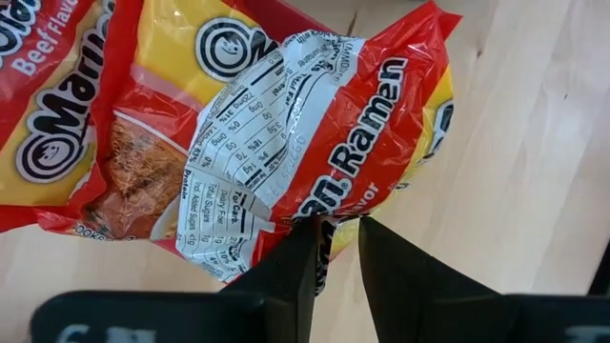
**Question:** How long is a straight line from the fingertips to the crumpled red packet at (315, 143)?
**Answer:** 3.6 cm.

